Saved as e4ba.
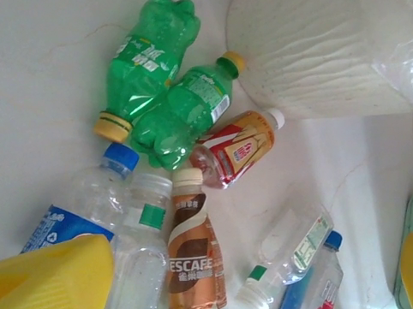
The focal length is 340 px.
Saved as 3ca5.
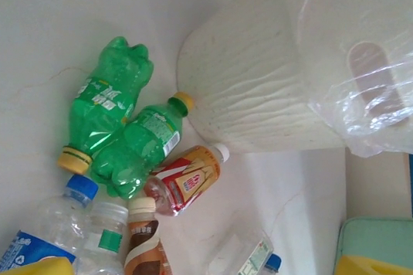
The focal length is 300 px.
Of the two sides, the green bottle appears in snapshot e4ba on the left.
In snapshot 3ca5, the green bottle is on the left.
